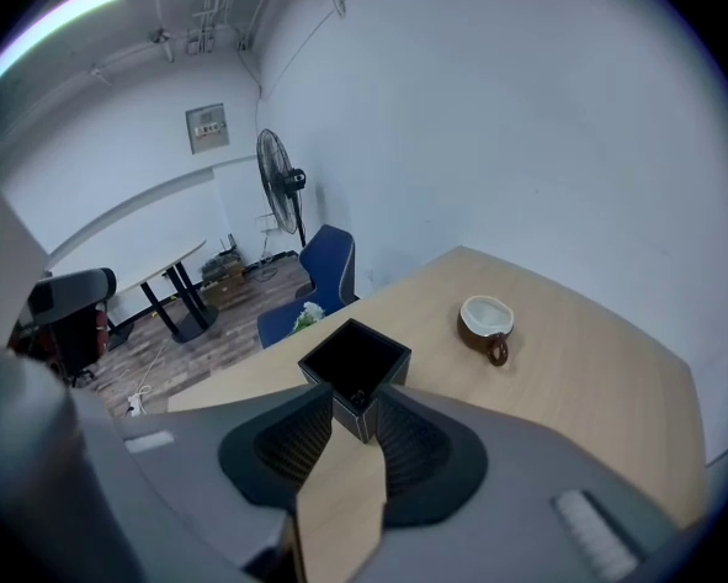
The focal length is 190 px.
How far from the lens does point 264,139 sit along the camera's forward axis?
0.994 m

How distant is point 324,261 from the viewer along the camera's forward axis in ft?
2.719

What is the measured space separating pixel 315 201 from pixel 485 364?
1.647 metres

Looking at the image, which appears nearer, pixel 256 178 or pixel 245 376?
pixel 245 376

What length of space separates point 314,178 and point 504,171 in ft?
4.461

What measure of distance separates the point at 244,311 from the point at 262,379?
180.4 centimetres

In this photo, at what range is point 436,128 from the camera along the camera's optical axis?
0.561 metres

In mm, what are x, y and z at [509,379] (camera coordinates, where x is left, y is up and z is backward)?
(-250, -148, -258)

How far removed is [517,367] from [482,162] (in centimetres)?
64.0

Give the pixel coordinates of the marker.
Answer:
(357, 397)

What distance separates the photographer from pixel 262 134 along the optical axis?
968mm

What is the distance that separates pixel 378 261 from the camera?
1.202m

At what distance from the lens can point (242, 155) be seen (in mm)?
1773

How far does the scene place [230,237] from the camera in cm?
213.8

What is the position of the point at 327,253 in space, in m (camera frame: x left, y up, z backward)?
(0.164, 0.171, -0.813)

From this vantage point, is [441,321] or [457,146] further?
[457,146]

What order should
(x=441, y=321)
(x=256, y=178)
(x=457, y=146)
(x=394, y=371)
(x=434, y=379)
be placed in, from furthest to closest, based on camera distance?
1. (x=256, y=178)
2. (x=457, y=146)
3. (x=441, y=321)
4. (x=434, y=379)
5. (x=394, y=371)

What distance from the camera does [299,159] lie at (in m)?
1.413
